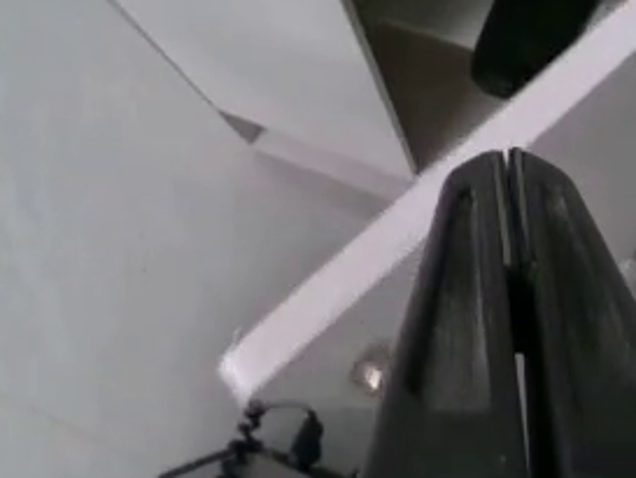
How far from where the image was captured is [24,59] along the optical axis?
4.286 ft

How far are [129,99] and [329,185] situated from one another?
358 millimetres

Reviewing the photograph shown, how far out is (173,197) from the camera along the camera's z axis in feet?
3.88

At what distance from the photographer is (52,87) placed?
50.36 inches

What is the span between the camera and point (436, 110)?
93.1cm

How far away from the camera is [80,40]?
1277 millimetres

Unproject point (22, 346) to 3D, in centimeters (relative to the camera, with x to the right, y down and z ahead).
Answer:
(-43.6, 15.9, 123.9)

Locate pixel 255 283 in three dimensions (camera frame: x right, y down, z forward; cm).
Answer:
(-8.6, 6.1, 113.0)

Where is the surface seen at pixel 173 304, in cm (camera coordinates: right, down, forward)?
(-20.5, 9.3, 116.8)

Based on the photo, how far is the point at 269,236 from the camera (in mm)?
1130

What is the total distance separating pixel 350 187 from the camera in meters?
1.09

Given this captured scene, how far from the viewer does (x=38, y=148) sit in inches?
50.10

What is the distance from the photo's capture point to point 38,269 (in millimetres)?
1248
